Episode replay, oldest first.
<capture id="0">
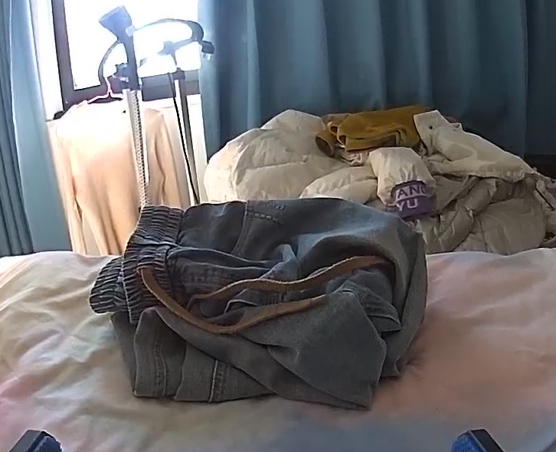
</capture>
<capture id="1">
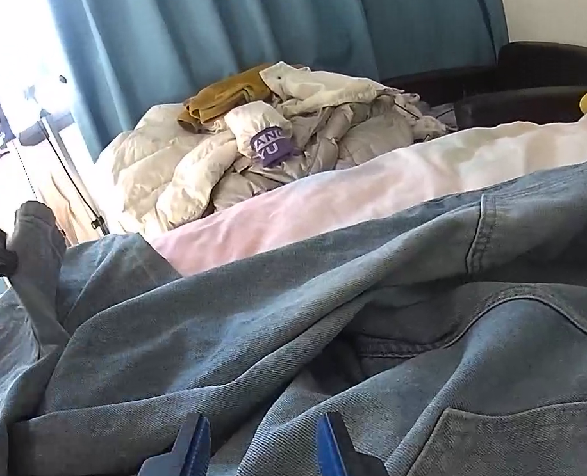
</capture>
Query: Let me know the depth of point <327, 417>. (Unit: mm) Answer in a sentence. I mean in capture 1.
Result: Along the camera's viewing axis, point <327, 417> is 107 millimeters out.
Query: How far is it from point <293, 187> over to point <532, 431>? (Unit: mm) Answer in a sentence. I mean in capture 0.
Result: Point <293, 187> and point <532, 431> are 892 millimeters apart.
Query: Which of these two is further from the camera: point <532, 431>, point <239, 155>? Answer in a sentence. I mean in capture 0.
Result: Comparing point <239, 155> and point <532, 431>, the more distant object is point <239, 155>.
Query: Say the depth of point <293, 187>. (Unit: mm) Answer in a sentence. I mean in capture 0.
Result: The camera sees point <293, 187> at a depth of 1148 millimeters.
